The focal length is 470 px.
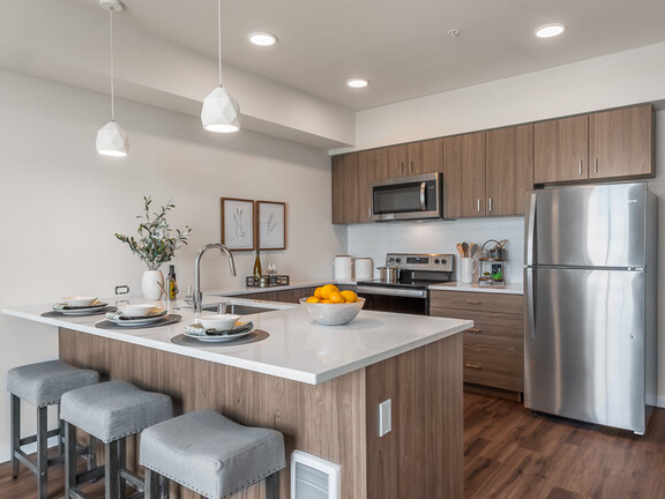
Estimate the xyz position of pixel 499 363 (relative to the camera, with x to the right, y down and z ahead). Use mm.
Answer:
(1296, 883, 3634)

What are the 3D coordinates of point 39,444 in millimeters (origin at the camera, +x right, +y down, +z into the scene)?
(-1385, 921, 2237)

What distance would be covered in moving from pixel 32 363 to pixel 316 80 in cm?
288

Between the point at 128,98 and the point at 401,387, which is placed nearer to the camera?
the point at 401,387

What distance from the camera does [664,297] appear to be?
3.48m

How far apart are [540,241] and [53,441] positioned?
3.39m

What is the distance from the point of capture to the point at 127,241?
3.12 metres

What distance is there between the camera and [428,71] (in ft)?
12.2

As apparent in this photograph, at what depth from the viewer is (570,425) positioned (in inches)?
124

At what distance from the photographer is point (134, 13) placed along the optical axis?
2752 mm

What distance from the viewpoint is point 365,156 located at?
4801 millimetres

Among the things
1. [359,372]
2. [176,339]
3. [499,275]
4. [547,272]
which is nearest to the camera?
[359,372]

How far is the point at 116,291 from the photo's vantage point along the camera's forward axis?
10.6 ft

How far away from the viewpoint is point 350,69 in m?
3.69

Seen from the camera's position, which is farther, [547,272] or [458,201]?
[458,201]

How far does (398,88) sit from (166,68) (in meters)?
1.96

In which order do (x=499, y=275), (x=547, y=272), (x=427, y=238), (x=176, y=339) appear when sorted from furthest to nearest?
1. (x=427, y=238)
2. (x=499, y=275)
3. (x=547, y=272)
4. (x=176, y=339)

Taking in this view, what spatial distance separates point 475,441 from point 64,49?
3325mm

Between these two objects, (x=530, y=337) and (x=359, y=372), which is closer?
(x=359, y=372)

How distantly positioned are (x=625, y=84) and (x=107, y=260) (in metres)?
3.82

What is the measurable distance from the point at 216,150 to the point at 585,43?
2.87 metres

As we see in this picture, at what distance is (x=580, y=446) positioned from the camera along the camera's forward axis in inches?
111

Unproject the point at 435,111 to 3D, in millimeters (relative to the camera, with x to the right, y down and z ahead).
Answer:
(949, -1266, 4299)
